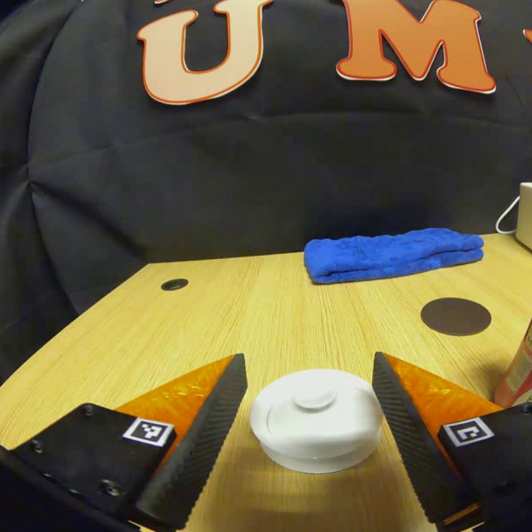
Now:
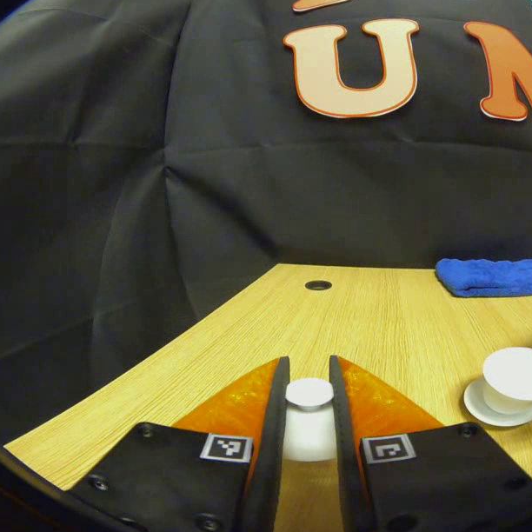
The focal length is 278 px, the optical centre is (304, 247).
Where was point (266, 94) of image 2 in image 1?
[114, 91]
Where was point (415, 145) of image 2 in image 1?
[262, 122]
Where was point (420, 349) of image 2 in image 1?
[247, 355]
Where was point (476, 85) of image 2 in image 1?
[334, 48]
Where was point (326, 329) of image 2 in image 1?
[158, 335]
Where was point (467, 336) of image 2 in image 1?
[312, 335]
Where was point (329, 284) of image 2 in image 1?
[186, 282]
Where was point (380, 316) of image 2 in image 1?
[219, 316]
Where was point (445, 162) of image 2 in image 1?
[298, 136]
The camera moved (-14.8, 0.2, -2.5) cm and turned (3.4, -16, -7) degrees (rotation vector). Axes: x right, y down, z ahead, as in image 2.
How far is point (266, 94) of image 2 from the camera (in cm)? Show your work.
In image 1: (114, 91)
Lens distortion: too large to triangulate
Depth ≈ 54.0 cm
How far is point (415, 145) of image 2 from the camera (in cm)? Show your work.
In image 1: (262, 122)
Lens distortion: too large to triangulate
Depth ≈ 51.9 cm
